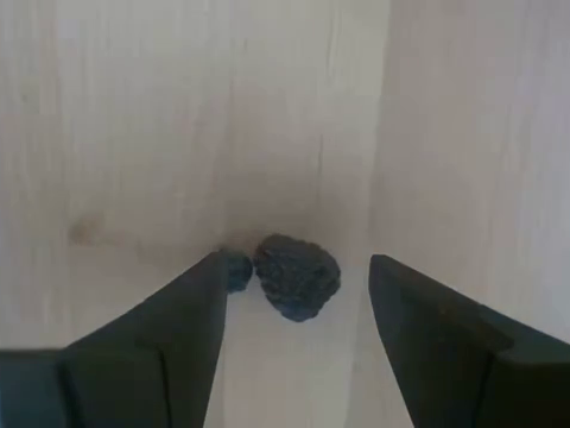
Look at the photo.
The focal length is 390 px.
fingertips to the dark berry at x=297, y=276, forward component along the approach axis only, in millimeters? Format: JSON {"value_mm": 8}
